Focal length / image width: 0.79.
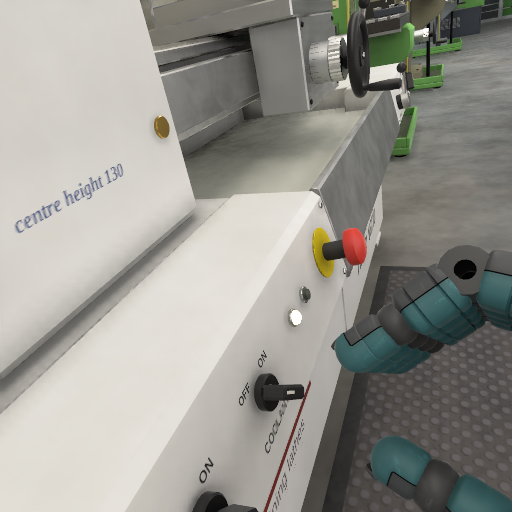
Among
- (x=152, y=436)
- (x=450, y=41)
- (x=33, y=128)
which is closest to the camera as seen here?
(x=152, y=436)

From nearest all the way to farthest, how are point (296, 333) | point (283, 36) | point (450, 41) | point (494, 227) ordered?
point (296, 333) → point (283, 36) → point (494, 227) → point (450, 41)

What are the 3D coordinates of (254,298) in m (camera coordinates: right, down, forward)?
(-0.001, 0.032, 0.311)

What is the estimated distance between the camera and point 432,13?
4.238 metres

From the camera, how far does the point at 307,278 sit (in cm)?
39.9

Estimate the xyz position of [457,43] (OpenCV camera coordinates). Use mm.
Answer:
(3315, -3496, 6693)

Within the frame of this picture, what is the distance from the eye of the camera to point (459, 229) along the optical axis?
1670mm

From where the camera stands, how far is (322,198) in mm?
475

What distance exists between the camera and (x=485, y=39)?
7.504 m

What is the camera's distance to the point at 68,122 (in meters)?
0.310

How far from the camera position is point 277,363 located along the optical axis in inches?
12.64

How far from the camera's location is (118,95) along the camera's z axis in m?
0.357

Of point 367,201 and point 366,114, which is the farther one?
point 366,114

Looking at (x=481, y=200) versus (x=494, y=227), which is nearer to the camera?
(x=494, y=227)

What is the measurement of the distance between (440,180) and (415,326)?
2192 mm

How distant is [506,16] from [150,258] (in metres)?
13.919

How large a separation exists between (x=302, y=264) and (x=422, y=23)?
16.214ft

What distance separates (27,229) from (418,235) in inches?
64.51

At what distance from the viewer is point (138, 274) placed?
1.246 feet

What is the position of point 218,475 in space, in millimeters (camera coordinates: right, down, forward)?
(-22, 130, 240)

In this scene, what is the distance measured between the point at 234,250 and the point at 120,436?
0.197m

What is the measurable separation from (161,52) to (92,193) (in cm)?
33.1

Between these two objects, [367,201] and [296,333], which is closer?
[296,333]
